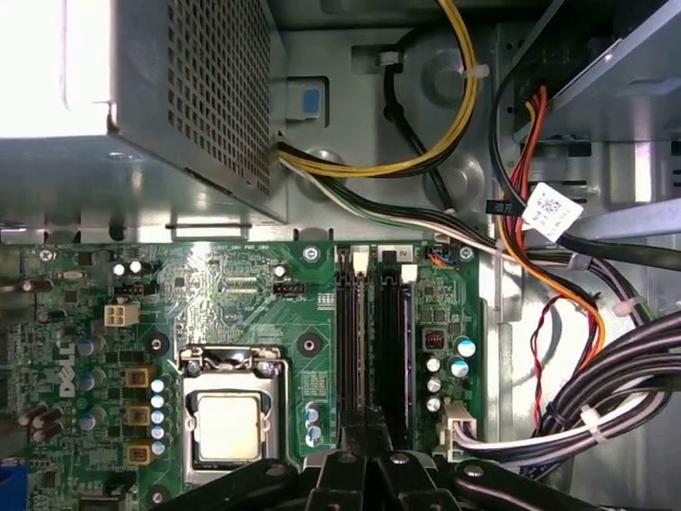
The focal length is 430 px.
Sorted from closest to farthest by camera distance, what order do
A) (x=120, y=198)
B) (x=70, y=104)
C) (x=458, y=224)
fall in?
(x=70, y=104) < (x=120, y=198) < (x=458, y=224)

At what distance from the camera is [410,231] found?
0.205 m

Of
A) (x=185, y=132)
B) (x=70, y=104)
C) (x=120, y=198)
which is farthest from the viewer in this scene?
(x=120, y=198)

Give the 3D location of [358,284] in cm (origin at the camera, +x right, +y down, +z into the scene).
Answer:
(0.8, 1.3, 19.7)

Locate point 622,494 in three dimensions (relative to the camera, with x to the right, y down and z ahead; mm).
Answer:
(137, 116, 206)

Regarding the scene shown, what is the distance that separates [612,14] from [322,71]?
0.423 ft

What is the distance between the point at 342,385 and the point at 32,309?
0.158 meters

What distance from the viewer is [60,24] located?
64 mm

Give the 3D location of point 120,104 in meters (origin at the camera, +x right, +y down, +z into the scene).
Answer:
(-0.034, -0.023, 0.066)

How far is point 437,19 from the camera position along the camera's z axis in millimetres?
207

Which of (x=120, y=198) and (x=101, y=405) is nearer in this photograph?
(x=120, y=198)

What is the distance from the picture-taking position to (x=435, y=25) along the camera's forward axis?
0.691ft

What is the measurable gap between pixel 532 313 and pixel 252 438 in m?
0.146

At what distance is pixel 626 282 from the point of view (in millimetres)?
160

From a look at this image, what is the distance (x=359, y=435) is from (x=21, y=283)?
0.187 meters

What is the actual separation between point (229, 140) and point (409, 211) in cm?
10.2

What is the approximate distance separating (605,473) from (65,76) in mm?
260

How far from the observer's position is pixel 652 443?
20.7cm

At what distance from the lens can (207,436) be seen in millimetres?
198

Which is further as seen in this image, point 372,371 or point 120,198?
point 372,371

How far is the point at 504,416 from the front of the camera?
0.667 feet

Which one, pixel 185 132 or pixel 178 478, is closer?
pixel 185 132

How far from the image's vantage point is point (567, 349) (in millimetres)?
208
